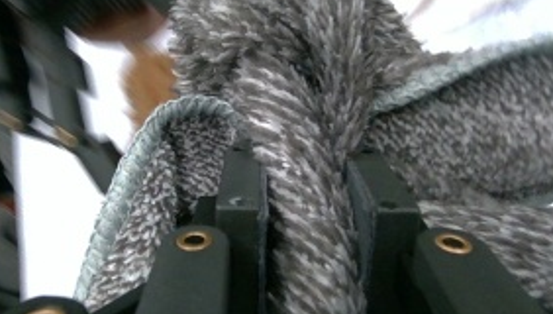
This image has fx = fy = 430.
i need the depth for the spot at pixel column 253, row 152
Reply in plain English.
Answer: Approximately 8.9 centimetres.
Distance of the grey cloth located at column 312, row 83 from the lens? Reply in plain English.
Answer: I'd estimate 9.5 centimetres.
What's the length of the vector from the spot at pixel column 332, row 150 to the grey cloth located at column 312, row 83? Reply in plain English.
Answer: Around 1.6 centimetres.
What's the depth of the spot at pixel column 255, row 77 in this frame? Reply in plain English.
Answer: I'd estimate 9.2 centimetres.
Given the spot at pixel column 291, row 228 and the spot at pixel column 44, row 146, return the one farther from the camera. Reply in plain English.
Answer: That's the spot at pixel column 44, row 146.
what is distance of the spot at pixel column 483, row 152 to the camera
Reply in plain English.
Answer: The depth is 10.4 centimetres.
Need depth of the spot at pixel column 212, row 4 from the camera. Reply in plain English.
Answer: About 9.7 centimetres from the camera.
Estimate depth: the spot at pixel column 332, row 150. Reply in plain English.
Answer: Estimated at 9.2 centimetres.
